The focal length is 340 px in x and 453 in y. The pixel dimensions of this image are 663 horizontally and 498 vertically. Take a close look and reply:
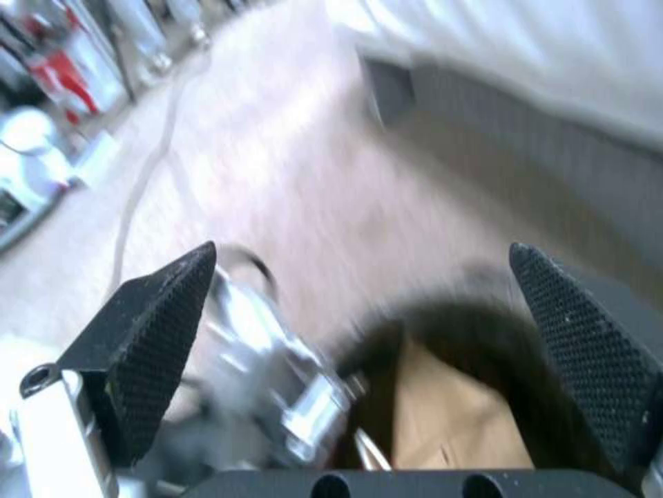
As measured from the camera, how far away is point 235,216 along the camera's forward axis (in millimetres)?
954

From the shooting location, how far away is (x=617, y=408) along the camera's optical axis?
0.260 ft

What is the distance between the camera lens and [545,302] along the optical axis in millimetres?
104

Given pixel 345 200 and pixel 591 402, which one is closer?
pixel 591 402

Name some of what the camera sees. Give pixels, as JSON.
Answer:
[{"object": "bin", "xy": [484, 332]}]

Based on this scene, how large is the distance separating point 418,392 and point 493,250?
0.422 metres

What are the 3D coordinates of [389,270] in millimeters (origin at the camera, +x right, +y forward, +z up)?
(113, 712, -36)

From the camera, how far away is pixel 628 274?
545mm

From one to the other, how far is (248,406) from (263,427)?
0.051ft

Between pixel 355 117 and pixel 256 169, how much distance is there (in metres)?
0.317

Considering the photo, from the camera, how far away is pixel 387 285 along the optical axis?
700mm

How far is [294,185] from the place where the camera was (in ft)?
3.043

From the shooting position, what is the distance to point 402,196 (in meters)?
0.785

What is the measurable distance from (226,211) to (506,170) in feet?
2.381

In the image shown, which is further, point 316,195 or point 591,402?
point 316,195

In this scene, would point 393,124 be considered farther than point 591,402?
Yes

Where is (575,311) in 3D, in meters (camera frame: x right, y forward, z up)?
(0.065, 0.092, -0.013)

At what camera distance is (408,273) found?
696mm
